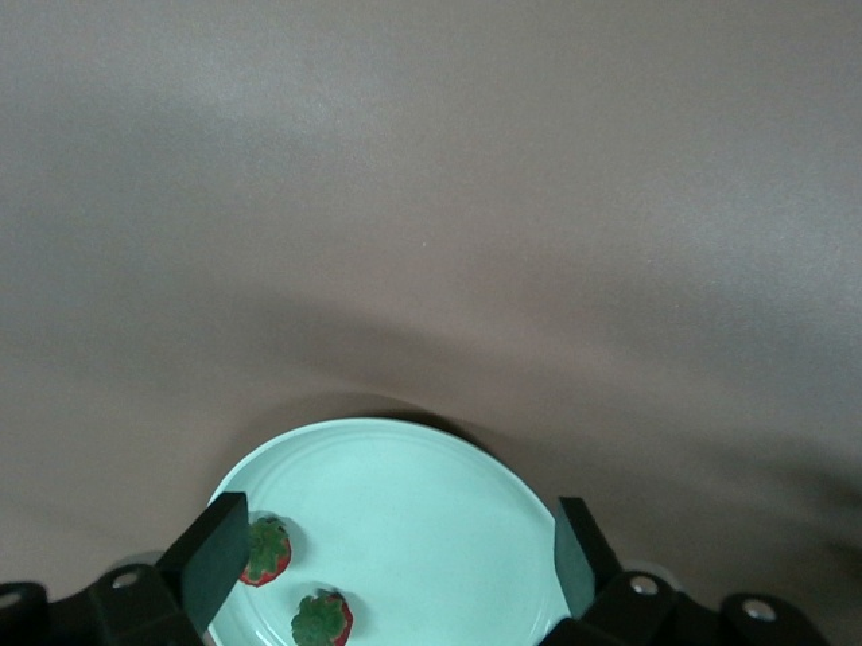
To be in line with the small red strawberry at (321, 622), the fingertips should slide five centimetres left.
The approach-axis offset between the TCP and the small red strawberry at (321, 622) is ten centimetres.
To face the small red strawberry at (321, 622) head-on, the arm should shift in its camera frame down.
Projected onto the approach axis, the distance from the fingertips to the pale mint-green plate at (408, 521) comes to eleven centimetres.
